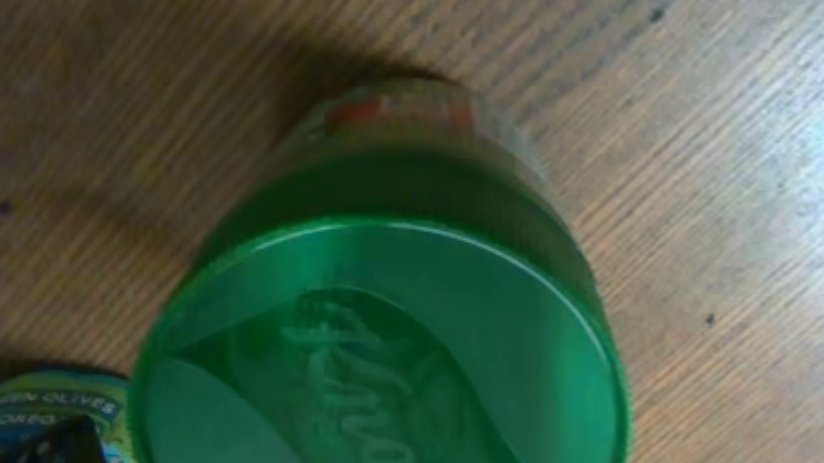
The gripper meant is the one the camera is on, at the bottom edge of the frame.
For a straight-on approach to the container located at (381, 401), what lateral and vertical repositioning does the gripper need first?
left by 0.5 in, then up by 0.3 in

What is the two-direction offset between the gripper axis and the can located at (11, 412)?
left by 4.3 in, then down by 1.7 in

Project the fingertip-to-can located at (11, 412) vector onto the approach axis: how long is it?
2.2 in

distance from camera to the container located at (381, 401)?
3.6 in

